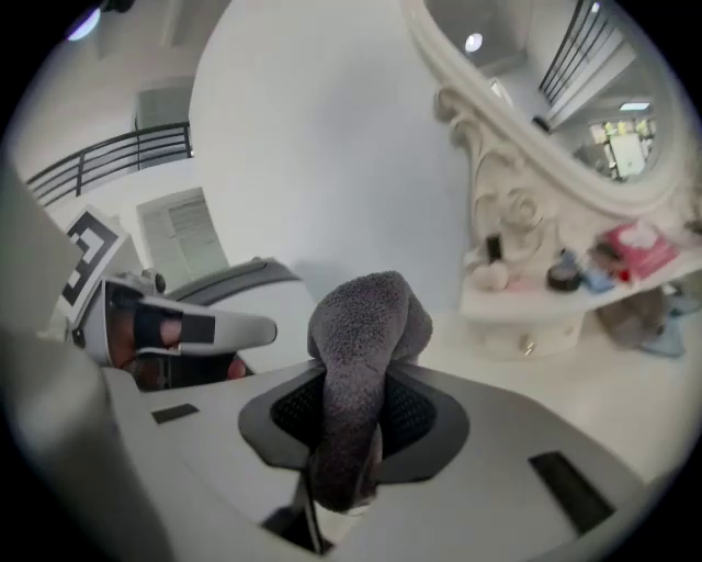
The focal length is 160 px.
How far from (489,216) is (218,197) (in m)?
1.692

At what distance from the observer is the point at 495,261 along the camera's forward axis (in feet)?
0.697

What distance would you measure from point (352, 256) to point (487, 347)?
1.306 feet

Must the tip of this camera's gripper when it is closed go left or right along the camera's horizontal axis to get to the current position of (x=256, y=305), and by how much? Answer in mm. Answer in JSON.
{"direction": "left", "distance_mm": 180}

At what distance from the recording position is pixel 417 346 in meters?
0.101

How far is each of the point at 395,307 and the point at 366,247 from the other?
0.376 m

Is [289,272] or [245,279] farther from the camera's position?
[289,272]

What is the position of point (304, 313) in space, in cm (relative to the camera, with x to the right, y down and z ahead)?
(-12.0, 8.0, 38.8)

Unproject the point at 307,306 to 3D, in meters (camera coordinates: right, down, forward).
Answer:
(-0.119, 0.068, 0.412)

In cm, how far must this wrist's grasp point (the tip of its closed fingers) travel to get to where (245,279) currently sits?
29.4

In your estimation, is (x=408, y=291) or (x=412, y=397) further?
(x=408, y=291)

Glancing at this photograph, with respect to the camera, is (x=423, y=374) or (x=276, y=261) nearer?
(x=423, y=374)

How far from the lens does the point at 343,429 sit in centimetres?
7.0

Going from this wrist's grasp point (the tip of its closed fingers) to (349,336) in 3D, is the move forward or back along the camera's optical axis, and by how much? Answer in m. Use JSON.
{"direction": "back", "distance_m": 0.023}

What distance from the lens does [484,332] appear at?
19.8 cm

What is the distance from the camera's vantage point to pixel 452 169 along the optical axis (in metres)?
0.257

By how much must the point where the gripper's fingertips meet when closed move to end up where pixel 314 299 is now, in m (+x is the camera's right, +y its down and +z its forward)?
(-0.170, 0.030, 0.613)

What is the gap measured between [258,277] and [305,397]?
317 millimetres

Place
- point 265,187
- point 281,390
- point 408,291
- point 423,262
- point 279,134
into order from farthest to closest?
1. point 265,187
2. point 279,134
3. point 423,262
4. point 408,291
5. point 281,390

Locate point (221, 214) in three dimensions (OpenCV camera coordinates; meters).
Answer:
(-1.154, -0.570, 1.161)

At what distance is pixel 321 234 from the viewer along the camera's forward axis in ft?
1.749

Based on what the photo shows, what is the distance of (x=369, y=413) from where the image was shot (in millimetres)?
71

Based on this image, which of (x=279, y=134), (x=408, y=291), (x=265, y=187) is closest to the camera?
(x=408, y=291)

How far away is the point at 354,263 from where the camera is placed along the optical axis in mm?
501

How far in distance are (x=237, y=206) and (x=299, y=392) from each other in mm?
1197

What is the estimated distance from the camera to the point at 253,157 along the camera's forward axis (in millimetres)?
587

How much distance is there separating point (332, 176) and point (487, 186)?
370 millimetres
